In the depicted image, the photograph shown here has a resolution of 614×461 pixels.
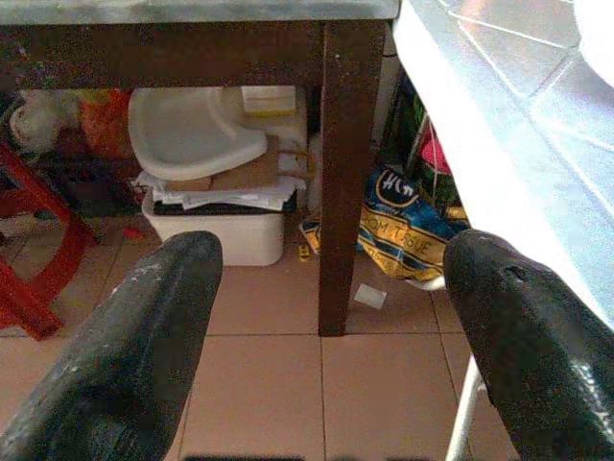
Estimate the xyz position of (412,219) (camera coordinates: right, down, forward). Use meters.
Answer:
(0.216, -0.023, 0.828)

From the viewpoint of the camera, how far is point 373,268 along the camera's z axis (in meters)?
1.00

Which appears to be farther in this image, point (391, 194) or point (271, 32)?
point (391, 194)

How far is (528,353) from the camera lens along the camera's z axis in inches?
2.59

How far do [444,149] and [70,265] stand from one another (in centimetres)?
95.5

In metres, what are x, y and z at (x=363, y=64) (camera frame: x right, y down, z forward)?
(0.054, -0.167, 0.396)

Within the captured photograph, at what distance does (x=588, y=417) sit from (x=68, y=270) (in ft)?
3.47

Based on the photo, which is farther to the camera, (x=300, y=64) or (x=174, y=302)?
(x=300, y=64)

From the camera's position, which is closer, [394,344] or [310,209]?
[394,344]

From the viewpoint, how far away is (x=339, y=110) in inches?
17.28

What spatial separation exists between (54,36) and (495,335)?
46.2cm

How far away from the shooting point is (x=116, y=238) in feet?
3.56

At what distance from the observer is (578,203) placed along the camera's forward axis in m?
0.15

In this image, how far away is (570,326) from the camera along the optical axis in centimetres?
6.0

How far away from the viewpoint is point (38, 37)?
0.38 metres

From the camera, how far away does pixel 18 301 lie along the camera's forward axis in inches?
31.64

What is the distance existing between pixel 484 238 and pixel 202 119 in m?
0.94

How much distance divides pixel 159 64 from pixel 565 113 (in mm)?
361

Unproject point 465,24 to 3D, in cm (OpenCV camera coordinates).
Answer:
(11.8, -15.6, 29.5)

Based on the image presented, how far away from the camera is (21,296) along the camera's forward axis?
0.80 m

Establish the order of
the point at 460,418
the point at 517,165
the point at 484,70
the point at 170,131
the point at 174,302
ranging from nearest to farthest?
the point at 174,302 < the point at 517,165 < the point at 484,70 < the point at 460,418 < the point at 170,131

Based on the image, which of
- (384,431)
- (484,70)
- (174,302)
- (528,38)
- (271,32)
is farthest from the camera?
(384,431)

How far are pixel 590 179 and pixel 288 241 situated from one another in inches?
36.32
